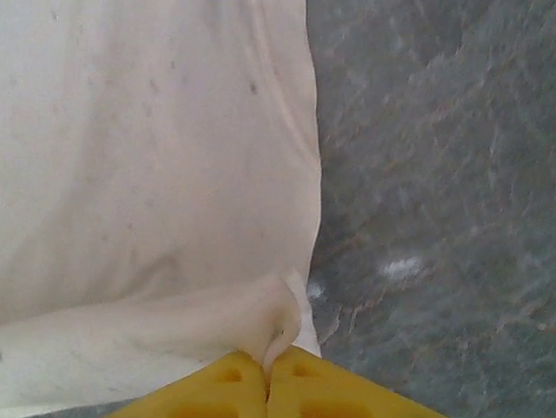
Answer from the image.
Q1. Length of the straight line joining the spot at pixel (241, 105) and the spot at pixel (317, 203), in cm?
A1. 6.5 cm

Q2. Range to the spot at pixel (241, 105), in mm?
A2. 236 mm

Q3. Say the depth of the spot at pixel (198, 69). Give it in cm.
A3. 23.0 cm

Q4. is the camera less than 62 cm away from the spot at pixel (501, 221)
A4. yes

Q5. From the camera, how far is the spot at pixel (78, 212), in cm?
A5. 25.2 cm

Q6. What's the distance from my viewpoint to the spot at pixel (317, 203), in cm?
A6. 25.2 cm

